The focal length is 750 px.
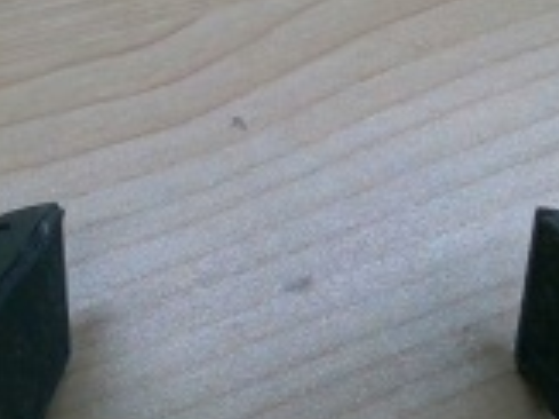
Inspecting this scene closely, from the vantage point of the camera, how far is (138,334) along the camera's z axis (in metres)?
0.111

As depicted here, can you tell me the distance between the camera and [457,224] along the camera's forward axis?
4.85 inches

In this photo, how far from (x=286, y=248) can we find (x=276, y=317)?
1.2 cm

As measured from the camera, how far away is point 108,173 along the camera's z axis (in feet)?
0.405

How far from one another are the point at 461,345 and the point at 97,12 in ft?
0.291

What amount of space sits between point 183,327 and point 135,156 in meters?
0.032

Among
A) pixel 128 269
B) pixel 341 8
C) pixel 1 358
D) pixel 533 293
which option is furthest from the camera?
pixel 341 8

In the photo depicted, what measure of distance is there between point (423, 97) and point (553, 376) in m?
0.059

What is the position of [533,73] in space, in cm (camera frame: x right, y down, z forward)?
(4.6, -2.5, 13.9)

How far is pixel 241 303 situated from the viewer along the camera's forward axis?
0.374 ft

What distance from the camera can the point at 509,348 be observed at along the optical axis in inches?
4.48

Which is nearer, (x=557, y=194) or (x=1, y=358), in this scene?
(x=1, y=358)

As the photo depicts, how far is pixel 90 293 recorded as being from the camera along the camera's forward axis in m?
0.113

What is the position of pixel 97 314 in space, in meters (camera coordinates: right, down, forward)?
(-0.028, 0.016, 0.112)

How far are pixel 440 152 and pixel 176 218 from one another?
0.046 m

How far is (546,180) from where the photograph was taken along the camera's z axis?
0.421 feet

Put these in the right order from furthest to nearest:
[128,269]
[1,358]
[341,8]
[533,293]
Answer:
[341,8]
[128,269]
[533,293]
[1,358]

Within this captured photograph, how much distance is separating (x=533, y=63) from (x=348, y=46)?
0.111 feet

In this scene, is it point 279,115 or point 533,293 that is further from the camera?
point 279,115

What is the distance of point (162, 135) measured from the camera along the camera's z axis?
128 millimetres

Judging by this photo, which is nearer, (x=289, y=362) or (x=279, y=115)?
(x=289, y=362)

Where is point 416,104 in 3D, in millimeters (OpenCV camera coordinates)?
(24, -18, 134)

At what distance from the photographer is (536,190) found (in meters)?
0.127
